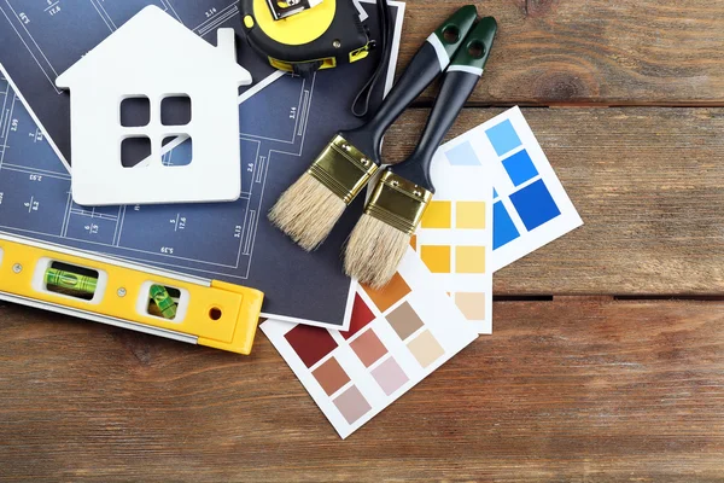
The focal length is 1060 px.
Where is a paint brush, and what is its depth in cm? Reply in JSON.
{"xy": [414, 172], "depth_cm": 71.5}
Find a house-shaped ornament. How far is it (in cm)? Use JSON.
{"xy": [155, 83], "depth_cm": 72.4}
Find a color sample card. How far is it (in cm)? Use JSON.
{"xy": [375, 347], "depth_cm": 73.5}
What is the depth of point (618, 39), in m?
0.742
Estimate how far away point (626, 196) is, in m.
0.743
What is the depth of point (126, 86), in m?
0.723
